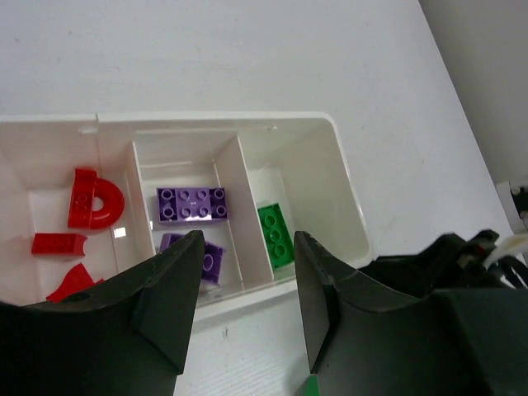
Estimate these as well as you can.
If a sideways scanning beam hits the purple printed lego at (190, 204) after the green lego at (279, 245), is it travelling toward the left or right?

left

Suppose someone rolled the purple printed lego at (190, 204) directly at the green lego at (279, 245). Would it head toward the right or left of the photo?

right

